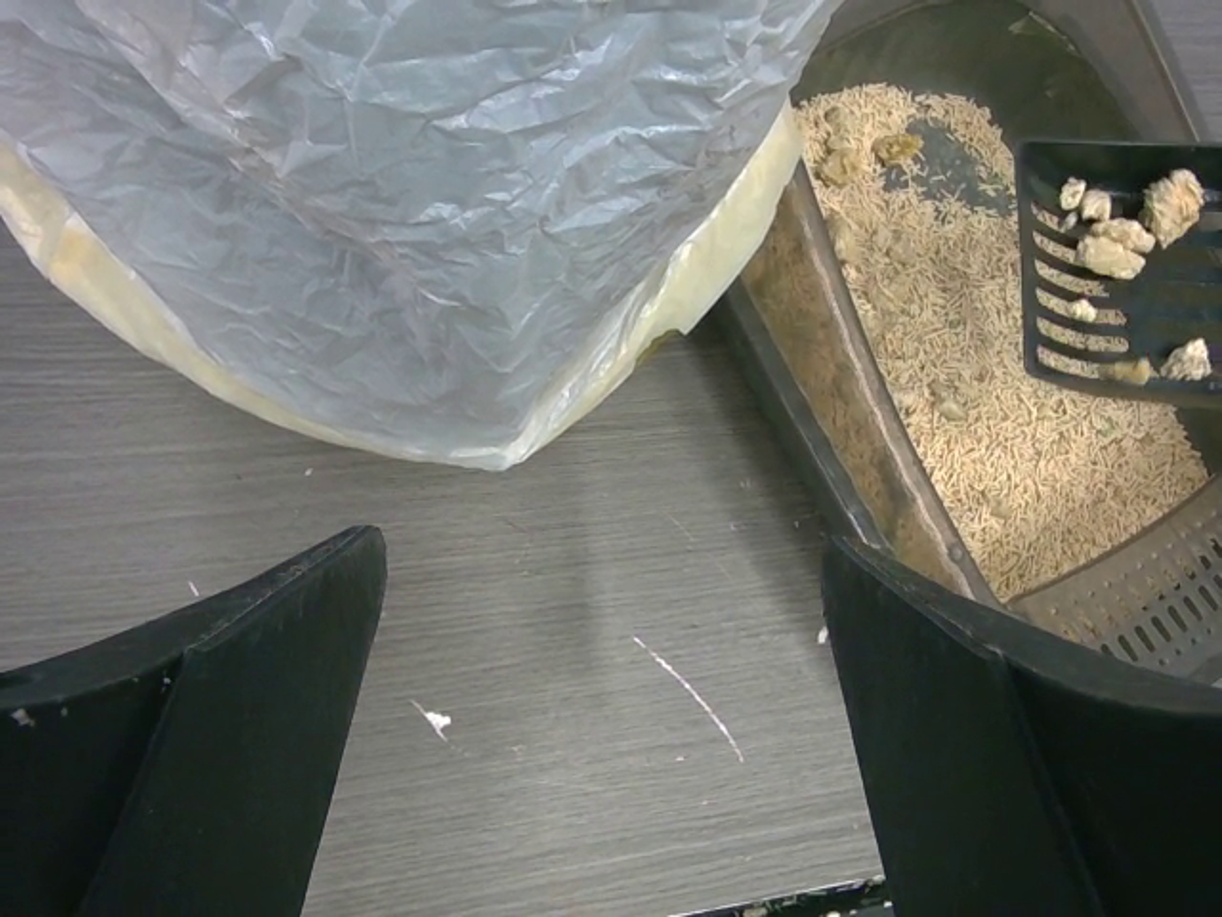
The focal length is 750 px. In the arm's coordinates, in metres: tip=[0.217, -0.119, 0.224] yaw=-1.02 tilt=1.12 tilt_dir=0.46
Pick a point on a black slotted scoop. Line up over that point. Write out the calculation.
Black slotted scoop: at (1169, 306)
Where the gripper would land: (513, 599)
Gap right in the image ≈ 0.231 m
Gap up in the image ≈ 0.107 m
Image right, in the arm's axes = (cos(yaw), sin(yaw)) = (cos(-1.02), sin(-1.02)) = (0.523, -0.852)
Image up, in the arm's axes = (-sin(yaw), cos(yaw)) = (0.852, 0.523)
Move = gap right × image right + gap up × image up = 0.231 × (0.523, -0.852) + 0.107 × (0.852, 0.523) = (0.212, -0.141) m
New position = tip + move = (0.217, -0.119) + (0.212, -0.141) = (0.429, -0.260) m
Distance to move = √(0.212² + (-0.141)²) = 0.255 m
Already lined up (within 0.02 m)? 0.255 ≥ 0.02, so no
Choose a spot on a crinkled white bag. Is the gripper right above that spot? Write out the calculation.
Crinkled white bag: at (409, 228)
Where the gripper would land: (513, 599)
Gap right in the image ≈ -0.039 m
Gap up in the image ≈ 0.053 m
Image right, in the arm's axes = (cos(yaw), sin(yaw)) = (cos(-1.02), sin(-1.02)) = (0.523, -0.852)
Image up, in the arm's axes = (-sin(yaw), cos(yaw)) = (0.852, 0.523)
Move = gap right × image right + gap up × image up = -0.039 × (0.523, -0.852) + 0.053 × (0.852, 0.523) = (0.025, 0.061) m
New position = tip + move = (0.217, -0.119) + (0.025, 0.061) = (0.242, -0.058) m
Distance to move = √(0.025² + 0.061²) = 0.066 m
Lined up (within 0.02 m)? 0.066 ≥ 0.02, so no
